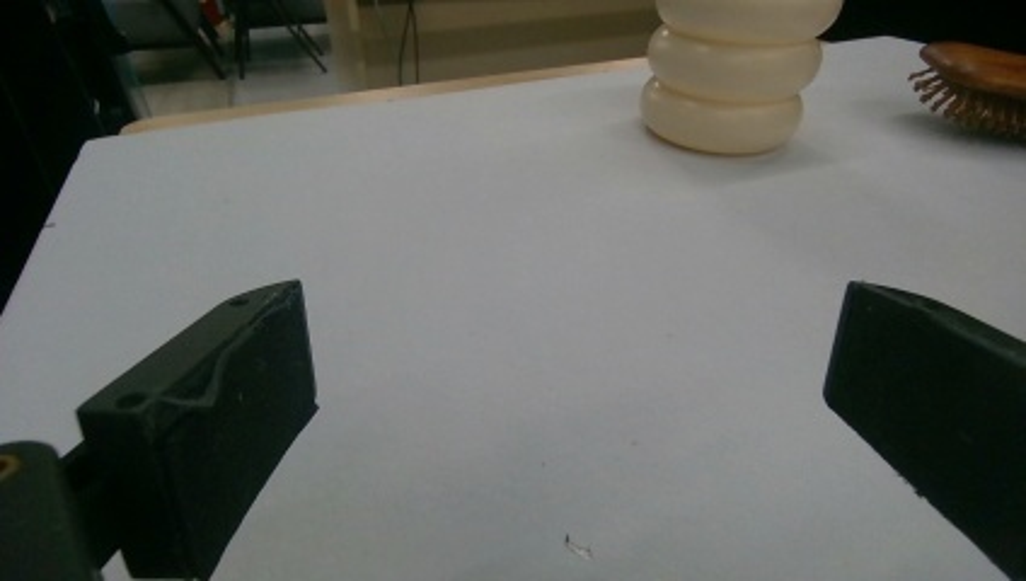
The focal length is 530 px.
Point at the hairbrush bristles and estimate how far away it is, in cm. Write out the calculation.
Location: (978, 85)
Endpoints: (964, 125), (979, 47)
Size in the image = √((979 - 964)² + (125 - 47)²) = 79 px
Actual size ≈ 5.2 cm
Distance = focal length · actual size / size in the image = 530 · 5.2 / 79 = 34.9 cm
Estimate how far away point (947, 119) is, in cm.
39.0
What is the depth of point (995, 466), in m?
0.065
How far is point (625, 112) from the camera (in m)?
0.393
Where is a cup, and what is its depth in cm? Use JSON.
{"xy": [736, 66], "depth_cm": 29.5}
